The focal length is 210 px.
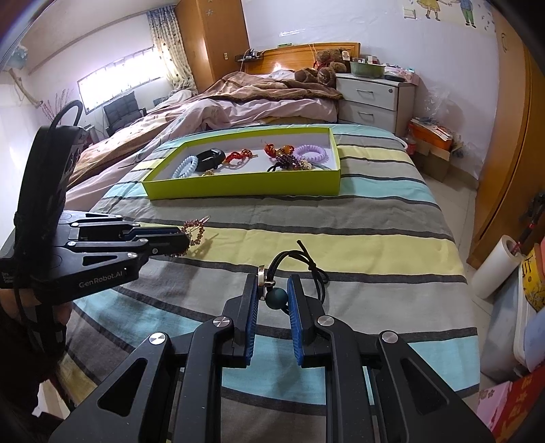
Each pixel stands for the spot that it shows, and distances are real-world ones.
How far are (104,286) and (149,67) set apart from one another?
10.535ft

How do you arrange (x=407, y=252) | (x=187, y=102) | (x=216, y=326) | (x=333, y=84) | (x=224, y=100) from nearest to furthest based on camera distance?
(x=216, y=326), (x=407, y=252), (x=224, y=100), (x=333, y=84), (x=187, y=102)

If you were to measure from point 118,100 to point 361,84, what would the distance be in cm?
263.5

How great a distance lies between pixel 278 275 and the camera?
6.63 inches

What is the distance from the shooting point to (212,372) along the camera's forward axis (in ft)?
0.17

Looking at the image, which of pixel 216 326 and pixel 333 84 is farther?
pixel 333 84

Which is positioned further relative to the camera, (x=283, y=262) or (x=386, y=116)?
(x=386, y=116)

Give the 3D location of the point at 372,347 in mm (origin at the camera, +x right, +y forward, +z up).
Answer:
(40, 66, -47)

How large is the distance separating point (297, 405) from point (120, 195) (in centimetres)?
41.3

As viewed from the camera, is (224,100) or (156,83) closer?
(224,100)

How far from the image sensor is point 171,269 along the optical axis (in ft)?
0.61

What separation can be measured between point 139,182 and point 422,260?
0.46 m

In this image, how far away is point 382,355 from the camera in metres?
0.06

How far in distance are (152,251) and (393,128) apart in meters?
1.23

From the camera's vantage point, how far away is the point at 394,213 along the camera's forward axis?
194 mm

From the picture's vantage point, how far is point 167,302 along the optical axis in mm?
160

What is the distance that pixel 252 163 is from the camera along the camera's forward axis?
309 millimetres

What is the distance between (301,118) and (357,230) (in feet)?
3.30

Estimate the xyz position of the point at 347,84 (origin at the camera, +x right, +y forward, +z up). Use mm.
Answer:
(438, 935, 826)

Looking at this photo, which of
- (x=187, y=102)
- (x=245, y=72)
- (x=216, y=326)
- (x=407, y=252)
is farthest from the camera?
(x=245, y=72)

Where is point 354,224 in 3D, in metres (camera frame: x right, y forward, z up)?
(0.082, 0.195, 0.004)

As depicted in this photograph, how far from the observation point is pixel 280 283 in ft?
0.53

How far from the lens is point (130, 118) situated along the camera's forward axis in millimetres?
1868
